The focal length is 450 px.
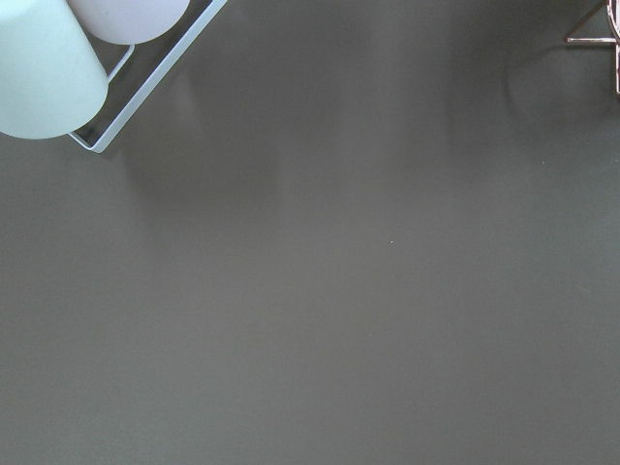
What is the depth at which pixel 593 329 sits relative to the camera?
34.3 cm

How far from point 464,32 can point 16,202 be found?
379 millimetres

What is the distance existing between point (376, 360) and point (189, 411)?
0.151 m

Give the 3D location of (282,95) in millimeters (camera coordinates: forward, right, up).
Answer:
(354, -22, 110)

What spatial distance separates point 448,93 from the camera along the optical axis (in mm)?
349

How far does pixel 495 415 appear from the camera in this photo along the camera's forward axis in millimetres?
343

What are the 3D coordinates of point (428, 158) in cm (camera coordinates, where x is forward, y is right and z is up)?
(34.8, 9.1, 5.9)

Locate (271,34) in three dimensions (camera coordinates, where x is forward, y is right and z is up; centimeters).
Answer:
(35.6, -3.1, 15.8)

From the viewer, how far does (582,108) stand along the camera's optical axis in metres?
0.346

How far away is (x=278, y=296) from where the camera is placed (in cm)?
35.1

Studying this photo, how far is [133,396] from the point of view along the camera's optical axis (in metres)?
0.354

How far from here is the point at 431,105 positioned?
34.9 centimetres

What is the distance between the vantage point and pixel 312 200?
35.2cm

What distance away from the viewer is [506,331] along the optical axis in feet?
1.129

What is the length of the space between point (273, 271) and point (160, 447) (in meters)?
0.164

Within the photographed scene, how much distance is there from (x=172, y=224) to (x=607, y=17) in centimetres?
36.8

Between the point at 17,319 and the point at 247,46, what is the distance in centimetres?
28.4

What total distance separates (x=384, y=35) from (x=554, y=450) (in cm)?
34.5
